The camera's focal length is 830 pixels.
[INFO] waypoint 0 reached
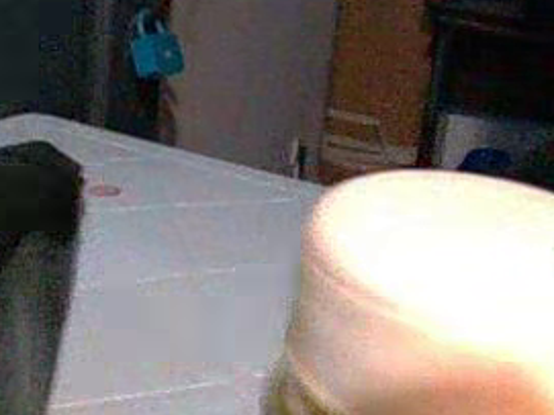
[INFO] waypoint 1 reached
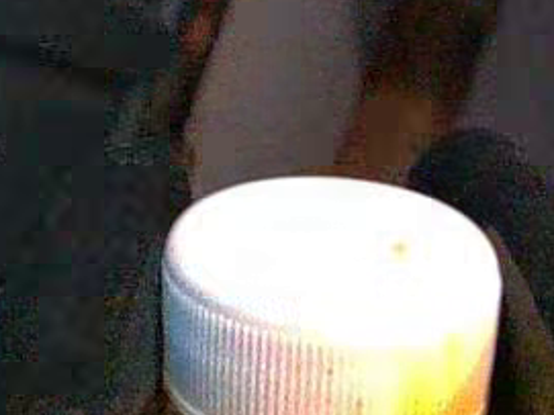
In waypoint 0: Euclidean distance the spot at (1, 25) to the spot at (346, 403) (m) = 0.69
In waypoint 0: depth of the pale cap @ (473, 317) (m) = 0.06
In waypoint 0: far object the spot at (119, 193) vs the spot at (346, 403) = spot at (119, 193)
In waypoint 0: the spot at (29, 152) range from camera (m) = 0.09
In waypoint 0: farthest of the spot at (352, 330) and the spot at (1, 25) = spot at (1, 25)
